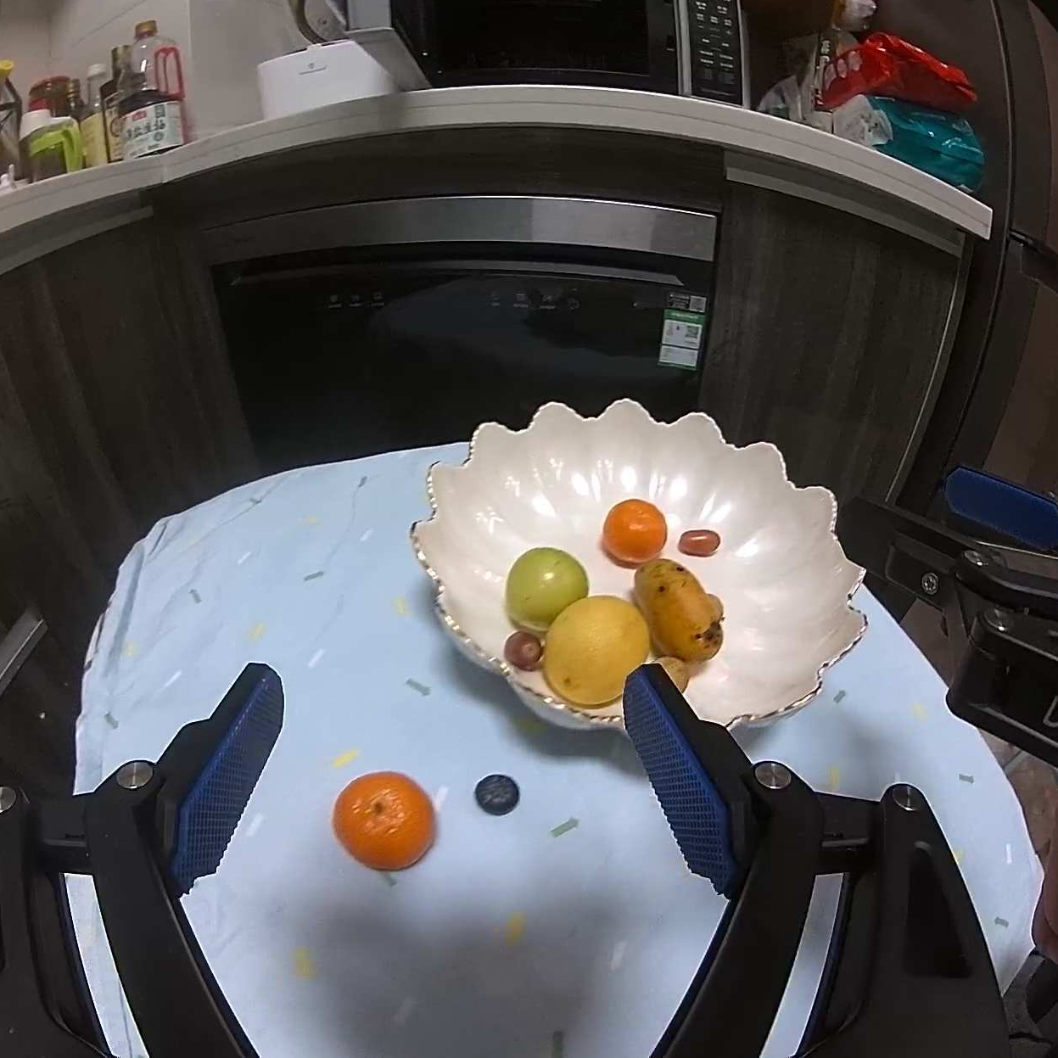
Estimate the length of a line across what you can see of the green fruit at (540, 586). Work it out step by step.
Actual size ≈ 4.8 cm
Opposite edges: (509, 614), (573, 558)
Apparent size = √((573 − 509)² + (614 − 558)²) = 85 px
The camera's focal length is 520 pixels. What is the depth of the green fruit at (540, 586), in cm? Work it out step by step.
Depth = focal length × actual size / apparent size = 520 × 4.8 / 85 = 29.4 cm
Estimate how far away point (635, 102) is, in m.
0.32
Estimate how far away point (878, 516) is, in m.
0.10
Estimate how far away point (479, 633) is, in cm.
27.2
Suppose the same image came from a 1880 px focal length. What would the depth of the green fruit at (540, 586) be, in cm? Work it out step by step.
Depth = focal length × actual size / apparent size = 1880 × 4.8 / 85 = 106.2 cm
